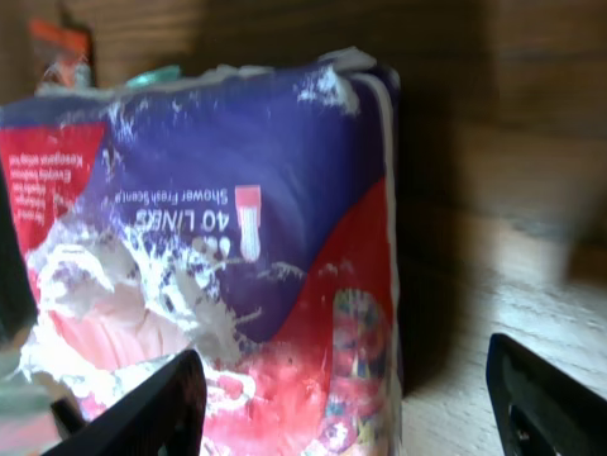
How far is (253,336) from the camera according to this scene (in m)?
0.100

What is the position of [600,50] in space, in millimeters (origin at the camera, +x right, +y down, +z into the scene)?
(63, -38, 82)

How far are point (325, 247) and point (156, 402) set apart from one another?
0.144 feet

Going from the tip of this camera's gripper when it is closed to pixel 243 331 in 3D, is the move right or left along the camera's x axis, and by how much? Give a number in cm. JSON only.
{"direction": "left", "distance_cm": 2.1}

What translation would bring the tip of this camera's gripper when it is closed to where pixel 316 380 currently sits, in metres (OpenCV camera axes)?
(-0.004, 0.002, 0.004)

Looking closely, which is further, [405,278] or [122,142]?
[405,278]

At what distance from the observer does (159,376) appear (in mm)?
81

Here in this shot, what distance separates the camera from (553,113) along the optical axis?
0.300ft

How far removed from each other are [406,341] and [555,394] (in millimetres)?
76

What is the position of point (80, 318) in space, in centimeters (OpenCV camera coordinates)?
(-6.5, 2.6, 12.4)

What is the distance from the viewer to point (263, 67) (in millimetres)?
155

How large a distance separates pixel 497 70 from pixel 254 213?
6.9 cm

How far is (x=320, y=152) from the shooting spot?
3.36 inches

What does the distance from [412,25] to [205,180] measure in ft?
0.229

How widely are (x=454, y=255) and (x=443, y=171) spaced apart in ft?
0.082

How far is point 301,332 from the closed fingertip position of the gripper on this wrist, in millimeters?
13

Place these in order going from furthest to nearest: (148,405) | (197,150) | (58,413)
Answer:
(58,413) > (197,150) > (148,405)

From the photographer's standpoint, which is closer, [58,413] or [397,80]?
[397,80]

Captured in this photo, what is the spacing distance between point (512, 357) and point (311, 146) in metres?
0.060

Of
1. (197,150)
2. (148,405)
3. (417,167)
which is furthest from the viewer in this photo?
(417,167)

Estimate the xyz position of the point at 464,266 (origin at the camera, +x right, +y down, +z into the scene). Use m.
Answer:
(0.048, 0.011, 0.118)

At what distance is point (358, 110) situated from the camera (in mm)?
84

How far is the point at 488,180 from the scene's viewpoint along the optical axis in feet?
0.349

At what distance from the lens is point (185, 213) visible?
0.102m

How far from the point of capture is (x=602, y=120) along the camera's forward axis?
0.279 ft

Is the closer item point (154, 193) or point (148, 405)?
point (148, 405)

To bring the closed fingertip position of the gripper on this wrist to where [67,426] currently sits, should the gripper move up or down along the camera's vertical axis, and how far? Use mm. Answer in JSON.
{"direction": "down", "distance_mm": 252}
